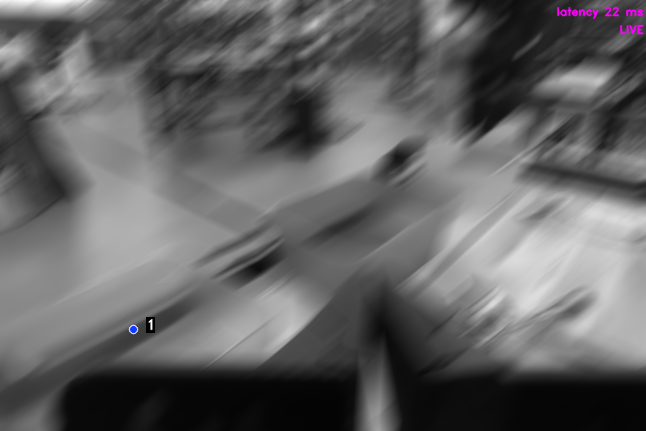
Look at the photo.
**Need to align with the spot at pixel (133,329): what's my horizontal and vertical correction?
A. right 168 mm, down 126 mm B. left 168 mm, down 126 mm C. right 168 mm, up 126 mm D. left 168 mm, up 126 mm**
B. left 168 mm, down 126 mm

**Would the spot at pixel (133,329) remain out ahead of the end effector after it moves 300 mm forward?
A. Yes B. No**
B. No

